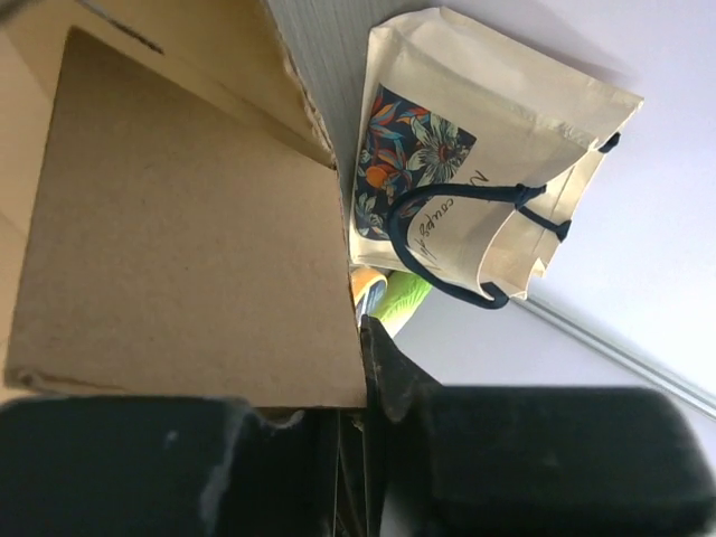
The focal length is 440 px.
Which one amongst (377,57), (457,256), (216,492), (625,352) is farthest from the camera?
(625,352)

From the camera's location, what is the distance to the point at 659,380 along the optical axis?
846 millimetres

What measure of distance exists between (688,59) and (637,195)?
0.640 ft

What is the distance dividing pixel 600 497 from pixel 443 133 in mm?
477

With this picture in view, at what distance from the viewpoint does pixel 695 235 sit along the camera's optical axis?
0.570 m

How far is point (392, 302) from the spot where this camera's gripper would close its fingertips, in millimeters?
689

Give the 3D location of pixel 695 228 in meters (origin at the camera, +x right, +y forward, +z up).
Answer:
(0.435, 0.562, 0.055)

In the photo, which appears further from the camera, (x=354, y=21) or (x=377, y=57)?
(x=377, y=57)

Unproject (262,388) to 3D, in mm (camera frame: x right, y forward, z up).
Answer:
(-18, 81, -22)

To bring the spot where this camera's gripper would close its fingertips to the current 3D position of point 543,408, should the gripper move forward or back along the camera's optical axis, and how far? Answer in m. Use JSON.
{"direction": "back", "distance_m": 0.115}

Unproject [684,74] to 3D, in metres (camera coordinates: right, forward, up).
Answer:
(0.323, 0.431, 0.195)

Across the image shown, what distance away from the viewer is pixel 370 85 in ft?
1.636

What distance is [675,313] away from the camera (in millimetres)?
708

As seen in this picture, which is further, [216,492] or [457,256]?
[457,256]

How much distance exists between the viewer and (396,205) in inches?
17.90

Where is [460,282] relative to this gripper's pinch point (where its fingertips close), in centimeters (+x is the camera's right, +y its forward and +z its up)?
(11.0, 31.2, 0.6)

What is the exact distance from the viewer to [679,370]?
818mm

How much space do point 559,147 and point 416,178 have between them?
156 mm

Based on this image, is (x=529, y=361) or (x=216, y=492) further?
(x=529, y=361)

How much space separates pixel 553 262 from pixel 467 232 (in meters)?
0.463

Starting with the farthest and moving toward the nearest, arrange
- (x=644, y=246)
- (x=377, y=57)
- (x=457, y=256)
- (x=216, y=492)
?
(x=644, y=246), (x=377, y=57), (x=457, y=256), (x=216, y=492)

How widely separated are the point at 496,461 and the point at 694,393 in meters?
1.036

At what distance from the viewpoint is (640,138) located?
512mm

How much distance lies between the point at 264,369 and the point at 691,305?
795mm

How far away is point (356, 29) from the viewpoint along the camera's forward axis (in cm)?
44.5

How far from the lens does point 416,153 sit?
50.0 cm

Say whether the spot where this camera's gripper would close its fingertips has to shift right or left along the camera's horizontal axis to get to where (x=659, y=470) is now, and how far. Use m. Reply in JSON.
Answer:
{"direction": "right", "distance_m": 0.025}
